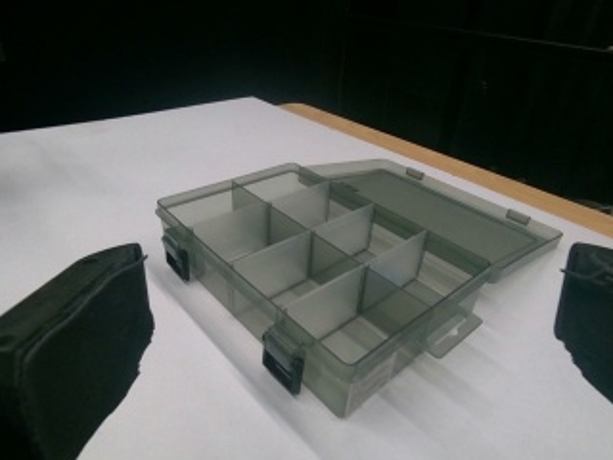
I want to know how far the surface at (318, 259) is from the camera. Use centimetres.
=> around 28.1 centimetres
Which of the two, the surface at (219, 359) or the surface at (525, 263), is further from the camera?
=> the surface at (525, 263)
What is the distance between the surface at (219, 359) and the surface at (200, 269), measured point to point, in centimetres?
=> around 6.7 centimetres
